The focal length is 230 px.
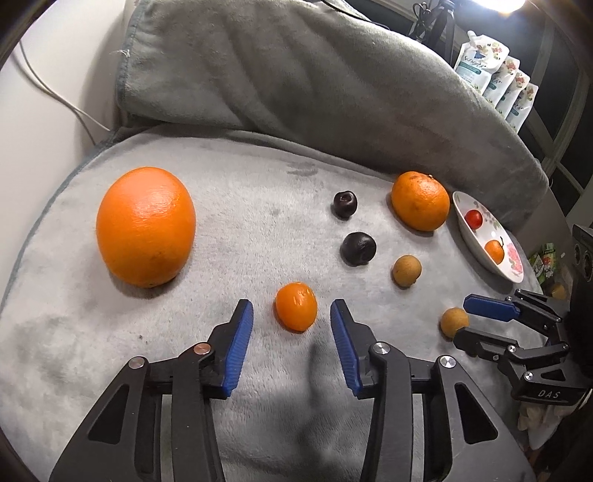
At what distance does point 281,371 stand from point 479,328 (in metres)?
0.20

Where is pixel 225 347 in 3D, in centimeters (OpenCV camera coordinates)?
(-2.5, 3.9, 7.8)

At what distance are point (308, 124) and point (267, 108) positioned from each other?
0.174ft

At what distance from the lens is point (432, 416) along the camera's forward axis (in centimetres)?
5.0

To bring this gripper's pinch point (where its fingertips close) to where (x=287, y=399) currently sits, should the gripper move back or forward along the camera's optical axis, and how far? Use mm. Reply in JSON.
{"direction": "back", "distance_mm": 30}

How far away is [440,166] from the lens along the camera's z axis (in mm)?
267

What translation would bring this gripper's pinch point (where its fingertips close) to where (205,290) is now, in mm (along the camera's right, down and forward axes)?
(-53, -8, 0)

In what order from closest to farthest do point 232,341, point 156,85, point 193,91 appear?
point 232,341 < point 156,85 < point 193,91

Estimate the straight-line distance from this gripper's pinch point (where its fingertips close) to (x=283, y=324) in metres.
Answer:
0.01

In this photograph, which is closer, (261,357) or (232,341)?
(232,341)

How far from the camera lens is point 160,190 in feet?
0.35

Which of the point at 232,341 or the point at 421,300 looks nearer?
the point at 232,341

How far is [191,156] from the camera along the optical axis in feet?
0.69

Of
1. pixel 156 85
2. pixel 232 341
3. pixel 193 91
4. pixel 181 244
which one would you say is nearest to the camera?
pixel 232 341

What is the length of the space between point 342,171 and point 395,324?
0.628 feet

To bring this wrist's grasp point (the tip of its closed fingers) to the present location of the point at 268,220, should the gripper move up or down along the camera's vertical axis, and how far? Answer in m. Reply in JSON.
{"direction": "up", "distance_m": 0.056}

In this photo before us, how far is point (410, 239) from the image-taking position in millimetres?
217

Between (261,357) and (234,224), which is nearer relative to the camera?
(261,357)

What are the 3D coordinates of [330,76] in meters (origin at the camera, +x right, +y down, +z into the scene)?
(0.041, -0.181, 0.191)

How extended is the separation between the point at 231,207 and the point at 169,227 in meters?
0.08

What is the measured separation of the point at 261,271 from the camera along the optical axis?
150 millimetres

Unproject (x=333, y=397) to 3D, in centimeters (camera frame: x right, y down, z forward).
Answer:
(2.3, 8.5, 10.6)

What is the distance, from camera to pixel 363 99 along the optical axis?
20.8 cm

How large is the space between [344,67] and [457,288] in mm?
262

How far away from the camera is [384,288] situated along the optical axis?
6.60 inches

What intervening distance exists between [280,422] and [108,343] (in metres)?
0.10

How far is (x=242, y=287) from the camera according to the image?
139 mm
